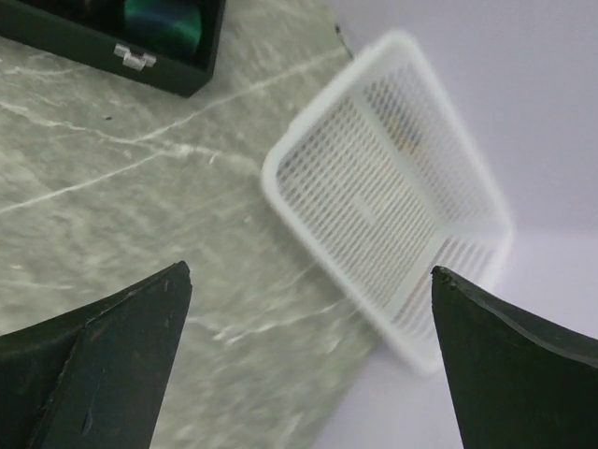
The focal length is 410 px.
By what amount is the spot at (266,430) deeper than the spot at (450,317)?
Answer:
My estimate is 37.3cm.
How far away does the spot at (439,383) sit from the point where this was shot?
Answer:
Looks like 48.9cm.
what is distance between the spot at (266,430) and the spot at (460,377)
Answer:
Somewhere around 44.0cm.
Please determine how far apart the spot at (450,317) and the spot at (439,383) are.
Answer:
About 42.6cm apart.
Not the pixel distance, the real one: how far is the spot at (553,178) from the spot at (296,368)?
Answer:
~39.8cm
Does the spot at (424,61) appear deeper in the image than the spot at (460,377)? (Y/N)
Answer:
Y
